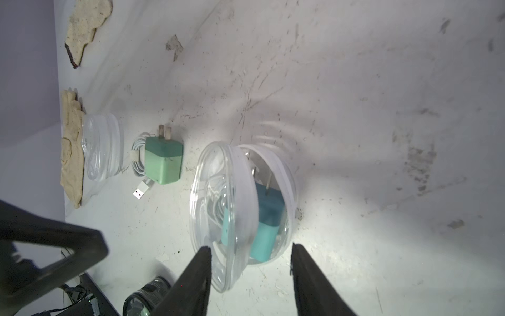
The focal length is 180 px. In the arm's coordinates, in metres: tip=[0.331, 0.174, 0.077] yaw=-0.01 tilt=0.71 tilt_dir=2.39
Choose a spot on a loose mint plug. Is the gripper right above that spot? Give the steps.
Loose mint plug: at (163, 161)
Spot straight below the gripper: (274, 233)
Offset right in the picture ≈ -0.136 m
Offset up in the picture ≈ 0.042 m
Picture right, in the arm's axes = (cos(yaw), sin(yaw)) = (cos(-0.01), sin(-0.01)) = (1.000, -0.010)
Picture up, in the arm's axes = (-sin(yaw), cos(yaw)) = (0.010, 1.000)
Move = offset right * picture right + offset up * picture up = -0.136 * (1.000, -0.010) + 0.042 * (0.010, 1.000) = (-0.136, 0.043) m
Goal = tip + move = (0.331, 0.174) + (-0.136, 0.043) = (0.195, 0.217) m
Length of the move = sqrt((-0.136)^2 + 0.043^2) = 0.143 m
Lined up (within 0.02 m)? 0.143 >= 0.02, so no
